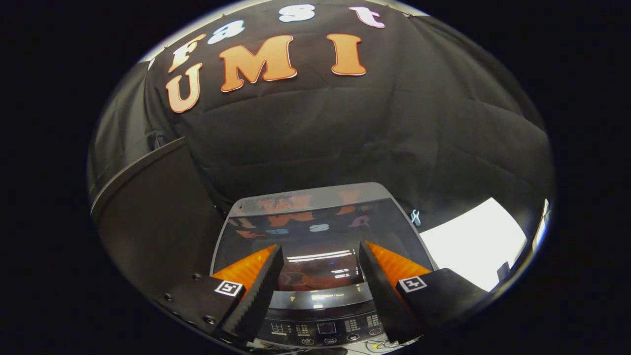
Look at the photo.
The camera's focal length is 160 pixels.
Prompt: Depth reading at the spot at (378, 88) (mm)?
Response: Its depth is about 640 millimetres.

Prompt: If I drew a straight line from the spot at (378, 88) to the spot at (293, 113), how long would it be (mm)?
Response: Somewhere around 459 millimetres.

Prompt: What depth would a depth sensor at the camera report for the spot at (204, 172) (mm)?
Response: It's 852 millimetres away.

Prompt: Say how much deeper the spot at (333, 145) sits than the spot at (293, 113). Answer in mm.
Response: Just about 116 millimetres.

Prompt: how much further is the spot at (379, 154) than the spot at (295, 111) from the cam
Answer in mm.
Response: That's about 173 millimetres.

